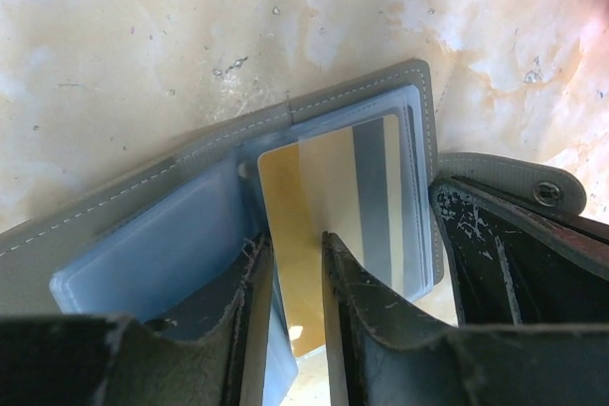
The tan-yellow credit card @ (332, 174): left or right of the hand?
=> right
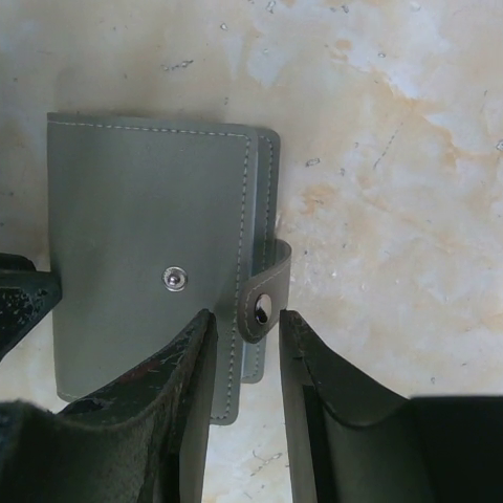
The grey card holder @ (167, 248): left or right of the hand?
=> left
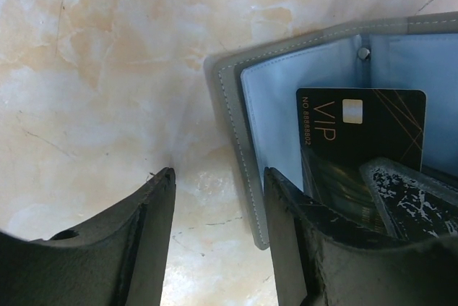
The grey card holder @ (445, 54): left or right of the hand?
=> right
